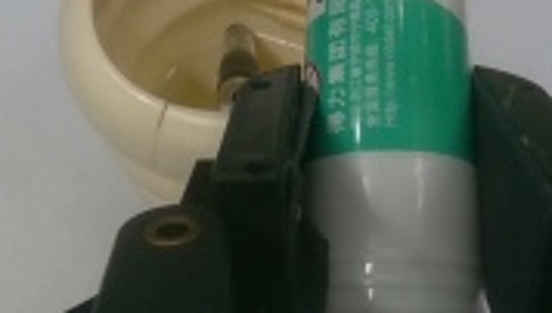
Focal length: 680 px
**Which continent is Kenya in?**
Africa

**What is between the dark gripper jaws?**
A white and green tube

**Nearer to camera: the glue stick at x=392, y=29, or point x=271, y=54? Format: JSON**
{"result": "glue stick at x=392, y=29"}

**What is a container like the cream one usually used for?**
Holding things

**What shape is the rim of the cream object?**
The rim of the cream object is rounded.

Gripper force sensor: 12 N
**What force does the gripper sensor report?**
12 N

